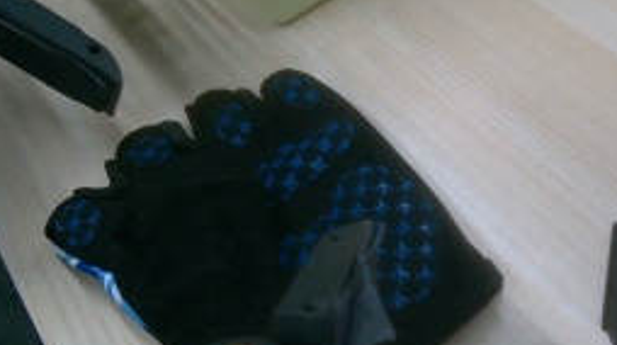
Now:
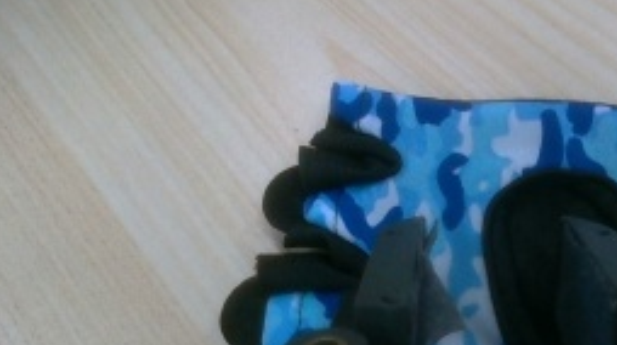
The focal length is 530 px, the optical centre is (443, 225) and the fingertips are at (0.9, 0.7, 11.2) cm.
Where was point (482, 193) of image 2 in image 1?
out of view
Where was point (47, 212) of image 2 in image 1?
[586, 67]
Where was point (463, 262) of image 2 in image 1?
out of view
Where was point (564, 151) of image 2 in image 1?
out of view
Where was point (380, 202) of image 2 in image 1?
out of view
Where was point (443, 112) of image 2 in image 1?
out of view
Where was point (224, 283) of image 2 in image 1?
out of view
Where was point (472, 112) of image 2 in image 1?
out of view
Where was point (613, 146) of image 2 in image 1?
out of view
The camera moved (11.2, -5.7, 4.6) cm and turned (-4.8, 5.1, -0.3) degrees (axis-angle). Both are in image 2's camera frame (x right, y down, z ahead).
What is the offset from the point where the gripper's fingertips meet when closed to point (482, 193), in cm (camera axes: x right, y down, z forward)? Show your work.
In image 1: out of view, so can't triangulate
Depth ≈ 10.1 cm
Right of the camera = (x − centre x) × depth ÷ focal length = (482 − 443) × 10.1 ÷ 530 = 0.7 cm
Down from the camera = (y − centre y) × depth ÷ focal length = (193 − 225) × 10.1 ÷ 530 = -0.6 cm
From the fingertips = (right, down, depth) − fingertips = (0.7, -0.6, 10.1) − (0.9, 0.7, 11.2) = (-0.2, -1.3, -1.1) cm
If I closed now, would that point be between the fingertips? maybe
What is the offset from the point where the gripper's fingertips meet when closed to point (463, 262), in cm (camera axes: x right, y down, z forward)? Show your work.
In image 1: out of view, so can't triangulate
Depth ≈ 9.5 cm
Right of the camera = (x − centre x) × depth ÷ focal length = (463 − 443) × 9.5 ÷ 530 = 0.4 cm
Down from the camera = (y − centre y) × depth ÷ focal length = (262 − 225) × 9.5 ÷ 530 = 0.7 cm
From the fingertips = (right, down, depth) − fingertips = (0.4, 0.7, 9.5) − (0.9, 0.7, 11.2) = (-0.5, 0.0, -1.7) cm
If I closed now, would that point be between the fingertips? yes
